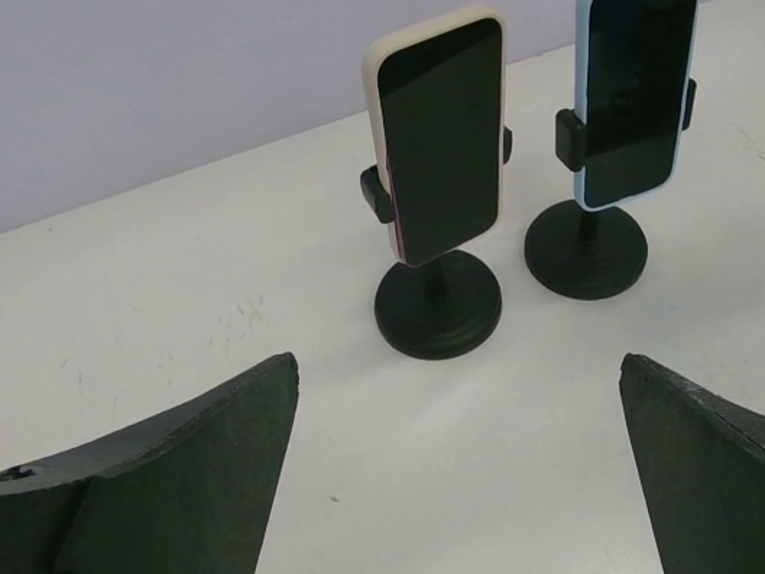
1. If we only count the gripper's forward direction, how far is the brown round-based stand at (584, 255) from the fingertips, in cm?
27.2 cm
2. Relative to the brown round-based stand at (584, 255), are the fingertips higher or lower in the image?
lower
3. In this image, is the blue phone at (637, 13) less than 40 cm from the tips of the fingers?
yes
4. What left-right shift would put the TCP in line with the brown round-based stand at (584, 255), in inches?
4.3 in right
